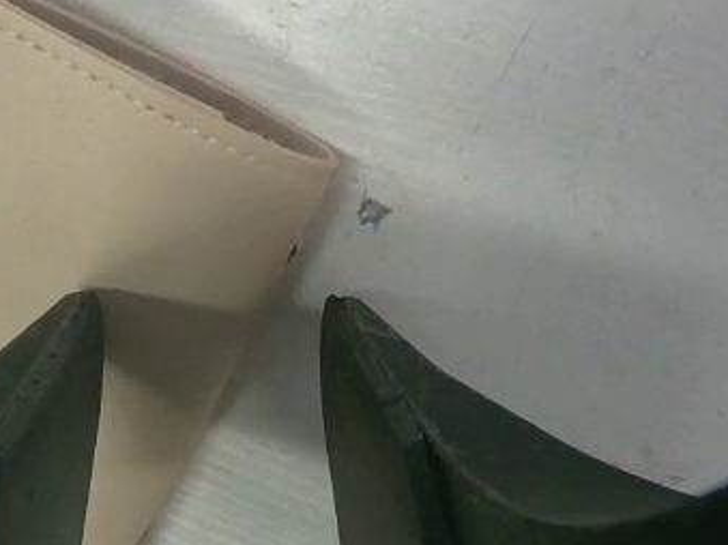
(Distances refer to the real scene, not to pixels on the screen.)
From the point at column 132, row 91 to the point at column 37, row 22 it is 1.8 cm.
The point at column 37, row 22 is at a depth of 13.0 cm.
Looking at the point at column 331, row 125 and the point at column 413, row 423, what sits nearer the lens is the point at column 413, row 423.
